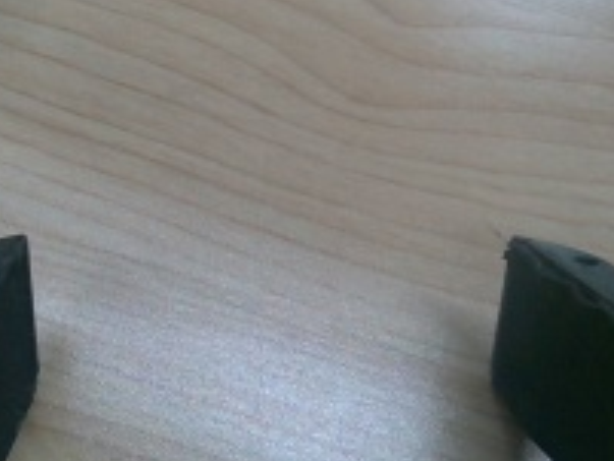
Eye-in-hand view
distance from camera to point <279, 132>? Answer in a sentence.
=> The distance from the camera to point <279, 132> comes out to 13.2cm.
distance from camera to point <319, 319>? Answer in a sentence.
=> The distance from the camera to point <319, 319> comes out to 11.4cm.
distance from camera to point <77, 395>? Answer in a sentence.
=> The distance from the camera to point <77, 395> comes out to 10.2cm.
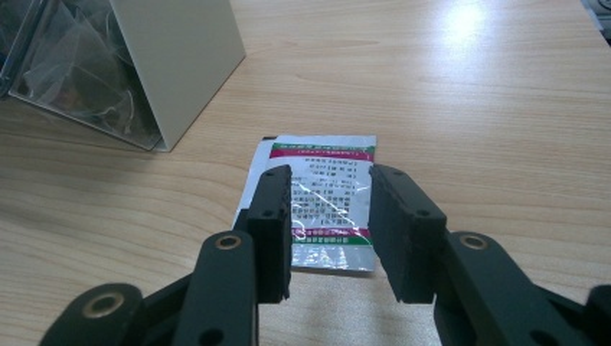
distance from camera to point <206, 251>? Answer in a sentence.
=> The distance from the camera to point <206, 251> comes out to 6.6cm.
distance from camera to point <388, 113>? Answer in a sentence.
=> The distance from the camera to point <388, 113> comes out to 20.1cm.
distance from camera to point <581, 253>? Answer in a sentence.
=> The distance from the camera to point <581, 253> comes out to 12.8cm.
